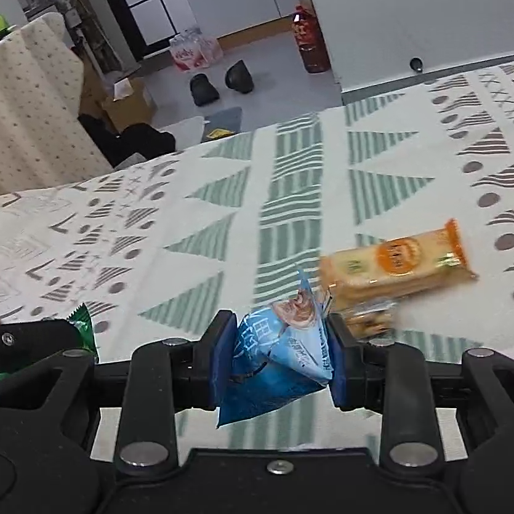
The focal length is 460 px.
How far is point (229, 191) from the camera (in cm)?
47.6
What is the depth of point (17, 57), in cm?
78.4
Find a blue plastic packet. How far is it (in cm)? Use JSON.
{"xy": [282, 362], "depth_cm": 11.8}
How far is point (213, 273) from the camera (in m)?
0.378
